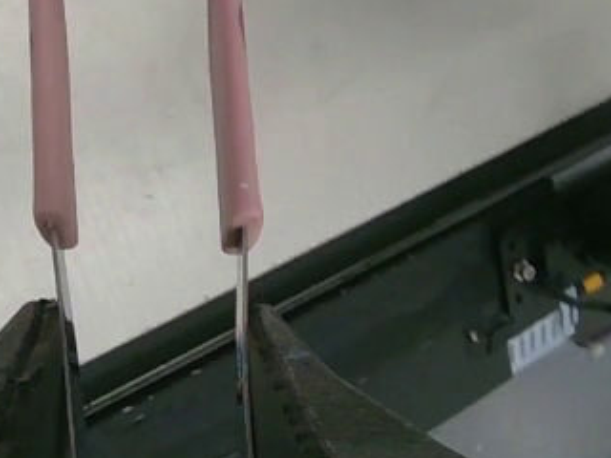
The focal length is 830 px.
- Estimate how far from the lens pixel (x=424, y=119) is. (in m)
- about 0.519 m
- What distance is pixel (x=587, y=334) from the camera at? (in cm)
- about 65.5 cm
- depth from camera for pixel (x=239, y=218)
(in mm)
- about 143 mm
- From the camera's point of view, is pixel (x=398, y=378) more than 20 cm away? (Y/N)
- Y
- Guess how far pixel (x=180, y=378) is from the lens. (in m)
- about 0.463 m
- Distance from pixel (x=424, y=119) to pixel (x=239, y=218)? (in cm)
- about 39.0 cm
